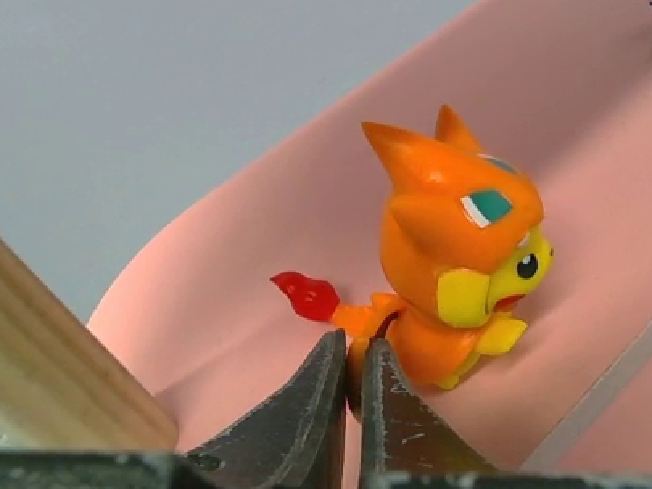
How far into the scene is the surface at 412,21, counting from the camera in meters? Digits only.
0.518

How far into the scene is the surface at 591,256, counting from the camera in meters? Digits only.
0.177

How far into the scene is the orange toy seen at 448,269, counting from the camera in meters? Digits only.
0.136

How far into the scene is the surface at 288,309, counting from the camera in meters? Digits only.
0.204

